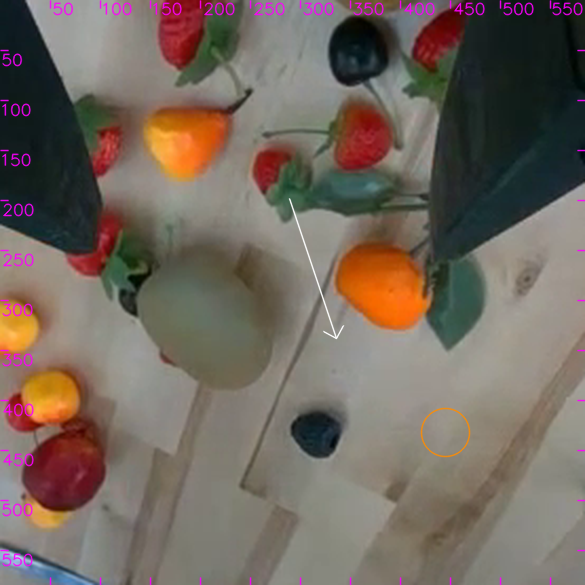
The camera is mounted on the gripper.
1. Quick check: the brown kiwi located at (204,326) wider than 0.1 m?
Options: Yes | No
No
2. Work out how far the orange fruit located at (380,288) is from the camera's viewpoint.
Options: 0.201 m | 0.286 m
0.286 m
